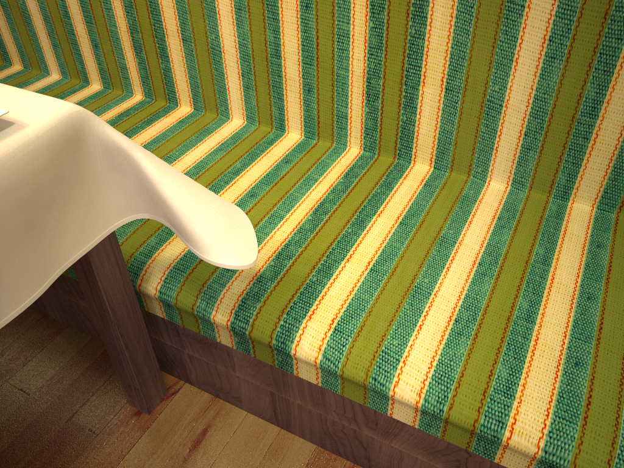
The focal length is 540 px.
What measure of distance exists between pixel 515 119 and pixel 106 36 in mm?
1226

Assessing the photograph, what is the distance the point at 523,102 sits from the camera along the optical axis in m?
1.18

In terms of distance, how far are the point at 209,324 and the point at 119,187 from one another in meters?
0.34

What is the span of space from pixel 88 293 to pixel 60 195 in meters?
0.27

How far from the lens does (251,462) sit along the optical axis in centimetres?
116

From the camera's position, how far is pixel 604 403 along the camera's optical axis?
0.86 m

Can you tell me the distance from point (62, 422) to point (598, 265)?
1.22m

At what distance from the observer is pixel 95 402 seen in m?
1.28

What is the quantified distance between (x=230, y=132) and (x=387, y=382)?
2.98 ft

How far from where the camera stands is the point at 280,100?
1.49 m

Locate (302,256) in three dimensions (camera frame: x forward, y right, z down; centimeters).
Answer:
(114, -2, 5)

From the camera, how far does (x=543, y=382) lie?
35.1 inches

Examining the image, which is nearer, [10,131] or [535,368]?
[10,131]

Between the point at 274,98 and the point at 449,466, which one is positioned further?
the point at 274,98

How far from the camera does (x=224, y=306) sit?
1.06 metres

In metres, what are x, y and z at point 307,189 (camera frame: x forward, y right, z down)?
(1.33, -0.01, -0.11)

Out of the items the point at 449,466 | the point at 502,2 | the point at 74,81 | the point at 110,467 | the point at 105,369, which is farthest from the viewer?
the point at 74,81

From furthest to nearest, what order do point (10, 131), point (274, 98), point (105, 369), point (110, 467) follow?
point (274, 98), point (105, 369), point (110, 467), point (10, 131)

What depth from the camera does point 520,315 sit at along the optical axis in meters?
1.00

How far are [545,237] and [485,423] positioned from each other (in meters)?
0.48

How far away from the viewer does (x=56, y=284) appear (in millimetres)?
1339

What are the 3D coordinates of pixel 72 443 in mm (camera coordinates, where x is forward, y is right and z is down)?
(1199, -531, 464)

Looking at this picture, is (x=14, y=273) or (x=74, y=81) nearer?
(x=14, y=273)
